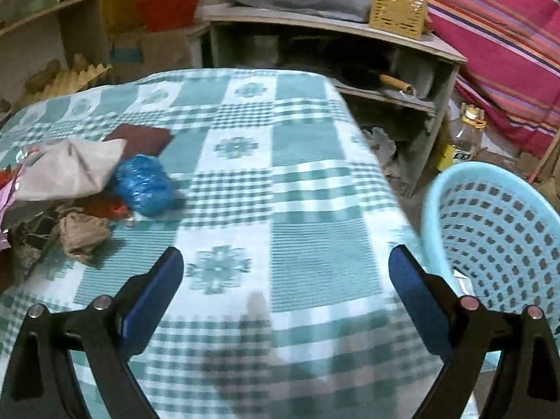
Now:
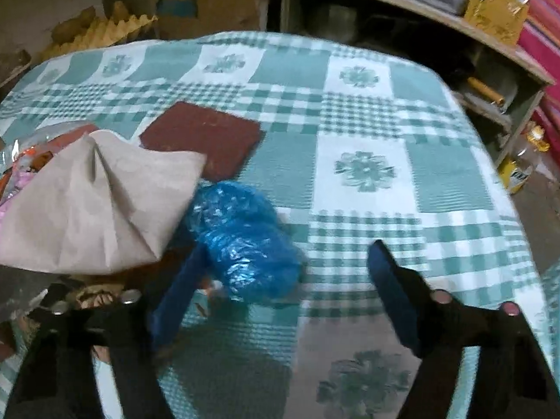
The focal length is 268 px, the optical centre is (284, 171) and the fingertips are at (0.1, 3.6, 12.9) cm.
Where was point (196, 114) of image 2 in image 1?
[131, 129]
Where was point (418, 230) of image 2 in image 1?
[267, 176]
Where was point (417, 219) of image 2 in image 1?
[269, 170]
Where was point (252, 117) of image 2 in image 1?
[168, 127]
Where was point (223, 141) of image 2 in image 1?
[146, 142]
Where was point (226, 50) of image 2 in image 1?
[155, 87]
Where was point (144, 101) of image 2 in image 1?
[101, 128]
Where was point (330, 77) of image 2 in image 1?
[228, 94]
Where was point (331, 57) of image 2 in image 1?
[231, 80]
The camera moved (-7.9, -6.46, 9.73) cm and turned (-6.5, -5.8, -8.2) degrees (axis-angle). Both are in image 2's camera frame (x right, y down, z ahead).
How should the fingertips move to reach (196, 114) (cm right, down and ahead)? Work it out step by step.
Match in image 1: (131, 129)
Lens distortion: too large to triangulate
Depth by eye ≈ 20.9 cm
Right of the camera ≈ -7.2 cm
Down from the camera ≈ -4.7 cm
Offset = (right, down, depth) − fingertips = (-7.2, -4.7, 20.9) − (0.1, 3.6, 12.9) = (-7.3, -8.3, 8.0) cm
If I closed now, would that point be between the fingertips? no
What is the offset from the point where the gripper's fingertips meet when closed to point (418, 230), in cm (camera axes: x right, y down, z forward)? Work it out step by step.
Match in image 1: (267, 176)
Lens distortion: too large to triangulate
Depth by eye ≈ 16.3 cm
Right of the camera ≈ 9.1 cm
Down from the camera ≈ 4.0 cm
Offset = (right, down, depth) − fingertips = (9.1, 4.0, 16.3) − (0.1, 3.6, 12.9) = (9.0, 0.4, 3.4) cm
If I closed now, would that point be between the fingertips? no
